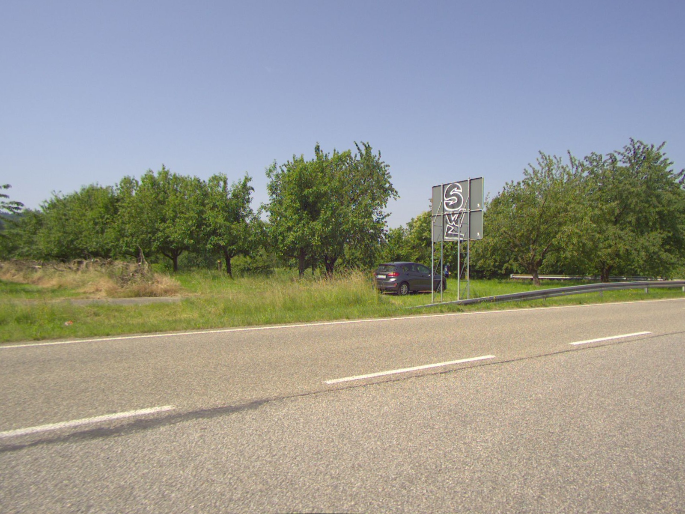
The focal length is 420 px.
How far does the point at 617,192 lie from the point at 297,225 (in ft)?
77.1

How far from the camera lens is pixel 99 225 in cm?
3055

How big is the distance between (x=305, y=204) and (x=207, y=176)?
8.57 meters

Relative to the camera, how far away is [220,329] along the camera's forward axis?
8055mm

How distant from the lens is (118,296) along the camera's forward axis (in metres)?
14.0

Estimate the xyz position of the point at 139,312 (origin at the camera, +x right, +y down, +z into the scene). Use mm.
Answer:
(-5261, 1385, 10631)

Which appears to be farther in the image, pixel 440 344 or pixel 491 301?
pixel 491 301

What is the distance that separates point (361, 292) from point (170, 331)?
7.34m

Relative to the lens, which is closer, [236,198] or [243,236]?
[243,236]

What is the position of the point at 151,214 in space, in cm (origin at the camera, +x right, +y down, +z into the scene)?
(-1234, -261, 2667)

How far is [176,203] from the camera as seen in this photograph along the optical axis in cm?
2688

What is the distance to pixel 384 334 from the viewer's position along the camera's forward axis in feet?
26.5

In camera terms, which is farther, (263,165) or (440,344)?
(263,165)

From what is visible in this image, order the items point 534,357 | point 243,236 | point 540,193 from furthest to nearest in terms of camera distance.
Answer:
point 540,193, point 243,236, point 534,357

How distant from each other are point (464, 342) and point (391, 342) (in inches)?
53.0

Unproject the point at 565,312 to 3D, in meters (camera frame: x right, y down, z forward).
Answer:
(6.20, 1.50, 12.06)

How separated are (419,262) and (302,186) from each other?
4180cm

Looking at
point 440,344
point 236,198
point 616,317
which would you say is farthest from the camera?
point 236,198

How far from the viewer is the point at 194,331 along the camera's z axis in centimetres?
773

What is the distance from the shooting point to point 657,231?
29014 mm

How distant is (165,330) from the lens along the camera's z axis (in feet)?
25.8

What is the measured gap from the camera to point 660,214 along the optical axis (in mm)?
32081

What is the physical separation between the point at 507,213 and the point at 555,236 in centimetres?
356
